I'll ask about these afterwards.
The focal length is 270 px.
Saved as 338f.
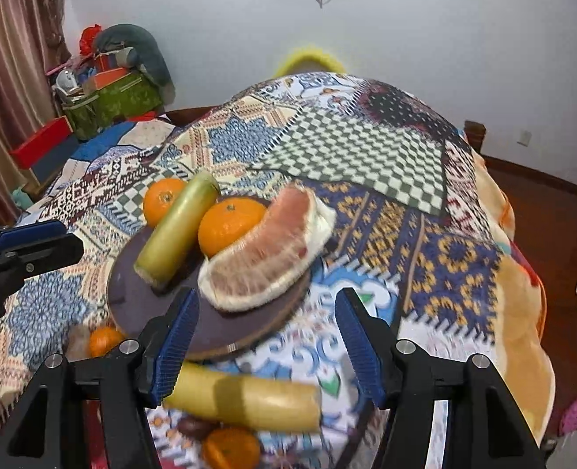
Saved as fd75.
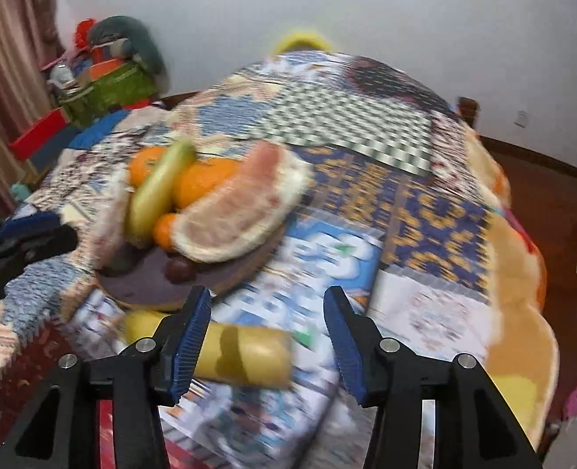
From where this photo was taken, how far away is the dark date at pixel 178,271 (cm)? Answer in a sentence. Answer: The camera depth at the dark date at pixel 178,271 is 19.5 centimetres.
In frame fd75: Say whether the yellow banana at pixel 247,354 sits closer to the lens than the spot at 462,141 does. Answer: yes
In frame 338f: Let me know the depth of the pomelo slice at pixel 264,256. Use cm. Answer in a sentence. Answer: The distance between the camera and the pomelo slice at pixel 264,256 comes out to 20.1 centimetres.
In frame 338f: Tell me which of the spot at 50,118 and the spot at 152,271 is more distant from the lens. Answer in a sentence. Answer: Of the spot at 50,118 and the spot at 152,271, the one with the larger depth is the spot at 50,118.
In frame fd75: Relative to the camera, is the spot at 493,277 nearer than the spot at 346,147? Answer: yes
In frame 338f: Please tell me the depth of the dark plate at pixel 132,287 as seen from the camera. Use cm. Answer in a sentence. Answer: The dark plate at pixel 132,287 is at a depth of 22.6 centimetres.
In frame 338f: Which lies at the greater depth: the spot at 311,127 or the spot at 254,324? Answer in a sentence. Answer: Comparing how far the spot at 311,127 and the spot at 254,324 are from the camera, the farther is the spot at 311,127.
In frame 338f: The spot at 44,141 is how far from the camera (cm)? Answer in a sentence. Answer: From where the picture was taken, the spot at 44,141 is about 72.1 centimetres away.
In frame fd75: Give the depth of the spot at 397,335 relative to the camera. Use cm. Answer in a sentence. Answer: Looking through the camera, the spot at 397,335 is about 16.9 centimetres away.
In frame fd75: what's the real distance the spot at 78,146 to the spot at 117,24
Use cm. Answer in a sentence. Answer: A straight line from the spot at 78,146 to the spot at 117,24 would be 94.9 centimetres long.
